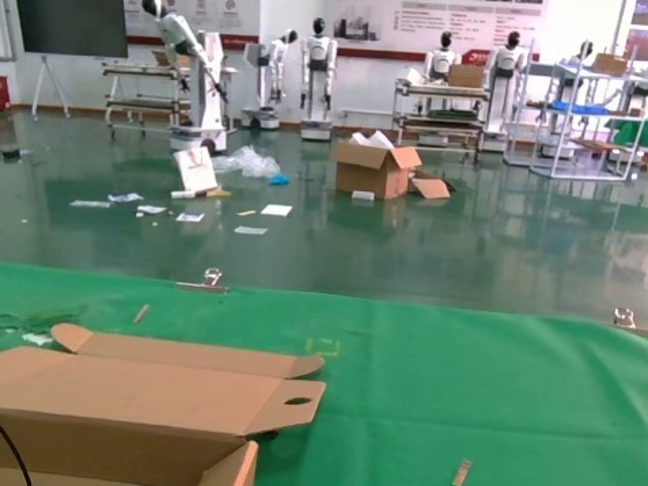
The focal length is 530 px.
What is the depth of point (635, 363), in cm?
62.9
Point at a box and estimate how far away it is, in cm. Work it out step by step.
Pixel: (378, 171)
Edge pixels: (337, 168), (408, 174)
Span in the image = √((408 − 337)² + (174 − 168)²) = 71 px
True span ≈ 55.8 cm
Depth = focal length × true span / span in the image = 530 × 55.8 / 71 = 416.5 cm
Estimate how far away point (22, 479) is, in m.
0.40
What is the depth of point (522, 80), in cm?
522.4
